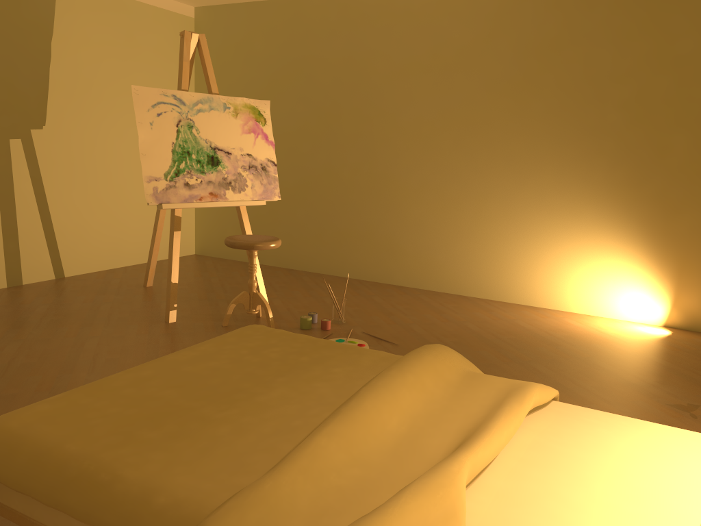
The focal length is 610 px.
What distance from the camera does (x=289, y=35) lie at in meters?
5.35

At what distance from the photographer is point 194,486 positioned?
1229 millimetres

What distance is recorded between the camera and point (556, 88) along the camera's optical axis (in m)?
4.36

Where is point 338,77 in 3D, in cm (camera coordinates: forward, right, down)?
(518, -10, -159)

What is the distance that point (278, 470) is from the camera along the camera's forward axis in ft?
3.92

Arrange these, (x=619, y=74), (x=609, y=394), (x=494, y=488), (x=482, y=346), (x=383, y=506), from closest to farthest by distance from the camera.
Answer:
(x=383, y=506), (x=494, y=488), (x=609, y=394), (x=482, y=346), (x=619, y=74)

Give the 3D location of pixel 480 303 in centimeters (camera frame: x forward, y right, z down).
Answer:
(469, 101, 31)

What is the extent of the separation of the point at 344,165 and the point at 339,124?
353 mm

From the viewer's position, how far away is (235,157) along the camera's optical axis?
414 centimetres

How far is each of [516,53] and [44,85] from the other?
3.53m

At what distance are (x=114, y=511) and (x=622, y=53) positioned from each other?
4.20 metres

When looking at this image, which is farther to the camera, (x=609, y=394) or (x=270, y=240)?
(x=270, y=240)

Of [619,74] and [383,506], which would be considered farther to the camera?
[619,74]

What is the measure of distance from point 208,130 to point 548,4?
2.55 m

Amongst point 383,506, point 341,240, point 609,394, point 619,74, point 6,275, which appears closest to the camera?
point 383,506

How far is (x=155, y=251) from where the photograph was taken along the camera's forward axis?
4.62m

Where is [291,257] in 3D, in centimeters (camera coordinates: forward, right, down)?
(567, -55, -5)

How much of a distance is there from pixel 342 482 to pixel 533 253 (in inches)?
144

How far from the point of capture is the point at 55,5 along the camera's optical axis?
15.0ft

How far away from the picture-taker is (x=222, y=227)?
19.8 ft

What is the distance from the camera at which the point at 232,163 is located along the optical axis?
4.12m

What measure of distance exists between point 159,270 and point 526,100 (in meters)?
3.35

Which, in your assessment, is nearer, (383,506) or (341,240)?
(383,506)
